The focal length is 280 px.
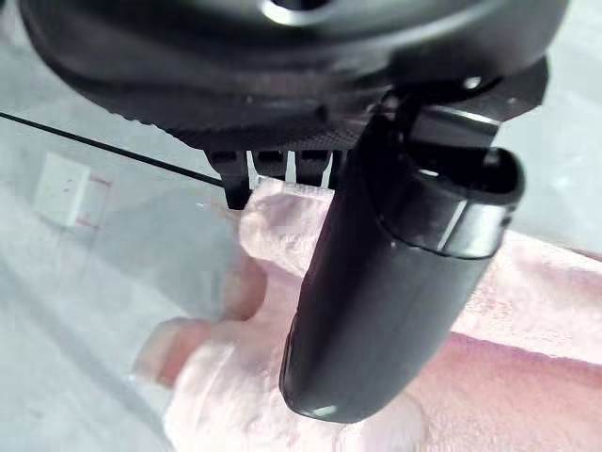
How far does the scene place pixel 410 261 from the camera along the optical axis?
0.154ft

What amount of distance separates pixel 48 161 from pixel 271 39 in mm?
482

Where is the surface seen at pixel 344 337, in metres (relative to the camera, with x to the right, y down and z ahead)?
(0.006, 0.021, 0.059)

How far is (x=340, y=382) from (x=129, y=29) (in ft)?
0.246

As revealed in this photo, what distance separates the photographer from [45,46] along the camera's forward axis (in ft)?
0.147

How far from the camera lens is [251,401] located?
0.354 feet

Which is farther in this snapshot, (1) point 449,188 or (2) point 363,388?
(2) point 363,388

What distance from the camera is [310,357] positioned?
2.62 inches

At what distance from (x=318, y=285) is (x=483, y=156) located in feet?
0.128

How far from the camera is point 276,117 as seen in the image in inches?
2.13

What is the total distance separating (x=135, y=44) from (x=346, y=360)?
67mm

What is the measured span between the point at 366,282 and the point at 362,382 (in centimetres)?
2.7

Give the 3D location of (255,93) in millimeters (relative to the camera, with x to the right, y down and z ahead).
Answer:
(-10, -24, 48)

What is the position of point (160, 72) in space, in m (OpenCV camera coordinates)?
(-0.024, -0.026, 0.045)

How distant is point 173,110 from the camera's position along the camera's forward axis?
0.177 ft

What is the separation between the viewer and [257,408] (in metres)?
0.107

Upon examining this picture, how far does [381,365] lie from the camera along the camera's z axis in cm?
6.0

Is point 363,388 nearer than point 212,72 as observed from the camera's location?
No

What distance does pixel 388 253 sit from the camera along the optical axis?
0.048 metres

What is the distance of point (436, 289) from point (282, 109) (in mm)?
42
